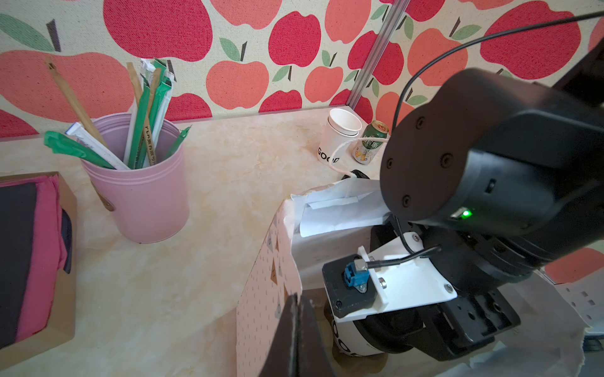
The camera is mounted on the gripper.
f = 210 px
Input: the camera and the spot at pixel x=110, y=322 more than 500 mm apart?
Output: Nope.
Input: From the camera's viewpoint, is the spot at pixel x=121, y=288 closer in than the spot at pixel x=429, y=182?
Output: Nope.
Input: distance from camera to the spot at pixel x=500, y=68 in millimetres?
Output: 577
Input: I want to know how far the spot at pixel x=233, y=359 is from the camera. (in millimetres)
Output: 283
